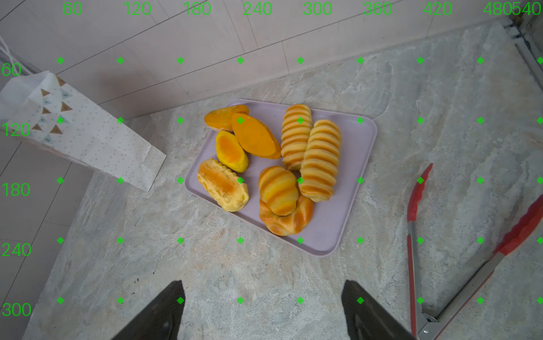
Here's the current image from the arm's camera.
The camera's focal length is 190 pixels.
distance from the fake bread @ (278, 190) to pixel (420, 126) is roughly 28.1 cm
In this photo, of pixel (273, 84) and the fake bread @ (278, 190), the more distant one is pixel (273, 84).
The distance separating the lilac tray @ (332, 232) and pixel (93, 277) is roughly 59.3 cm.
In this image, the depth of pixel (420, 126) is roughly 34.3 cm.
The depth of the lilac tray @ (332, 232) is 32.8 cm.
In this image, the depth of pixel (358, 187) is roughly 34.3 cm.
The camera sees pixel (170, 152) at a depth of 56.6 cm.
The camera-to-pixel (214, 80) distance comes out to 57.2 cm.
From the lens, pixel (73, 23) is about 46.7 cm away.
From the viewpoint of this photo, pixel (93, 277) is 48.8 cm away.
